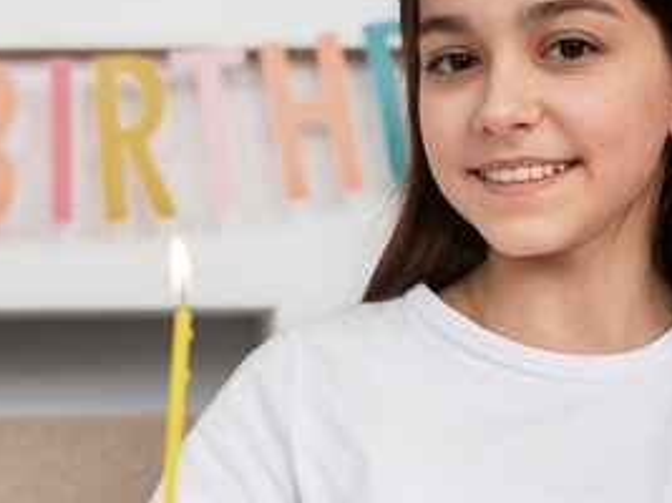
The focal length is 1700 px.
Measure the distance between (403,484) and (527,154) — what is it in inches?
9.1

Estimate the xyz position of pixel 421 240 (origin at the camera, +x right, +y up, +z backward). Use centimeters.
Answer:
(7, 1, -130)

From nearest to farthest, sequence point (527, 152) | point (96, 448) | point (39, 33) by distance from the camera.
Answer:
point (527, 152), point (96, 448), point (39, 33)

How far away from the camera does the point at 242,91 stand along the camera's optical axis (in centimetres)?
203

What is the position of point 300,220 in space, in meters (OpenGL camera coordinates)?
(-0.04, 0.04, -2.03)

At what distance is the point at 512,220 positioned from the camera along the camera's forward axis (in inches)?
44.2

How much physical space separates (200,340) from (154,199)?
43 centimetres

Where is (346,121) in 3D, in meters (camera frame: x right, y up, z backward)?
(0.01, 0.15, -1.99)

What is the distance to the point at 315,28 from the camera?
6.61 feet

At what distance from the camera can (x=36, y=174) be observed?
200 centimetres

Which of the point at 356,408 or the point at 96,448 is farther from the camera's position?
the point at 96,448

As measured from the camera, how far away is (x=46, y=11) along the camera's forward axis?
1.98 metres

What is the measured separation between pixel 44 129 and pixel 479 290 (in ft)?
2.91

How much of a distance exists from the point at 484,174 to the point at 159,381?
1280mm

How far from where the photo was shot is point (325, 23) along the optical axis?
6.62 feet

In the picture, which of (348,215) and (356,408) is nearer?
(356,408)

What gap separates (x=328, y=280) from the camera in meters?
2.02

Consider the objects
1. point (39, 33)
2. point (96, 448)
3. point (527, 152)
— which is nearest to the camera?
point (527, 152)

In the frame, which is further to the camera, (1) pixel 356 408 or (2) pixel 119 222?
(2) pixel 119 222

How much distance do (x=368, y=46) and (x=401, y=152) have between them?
13cm

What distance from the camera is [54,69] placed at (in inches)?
77.6

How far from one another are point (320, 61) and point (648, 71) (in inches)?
34.2

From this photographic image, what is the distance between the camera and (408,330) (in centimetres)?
123
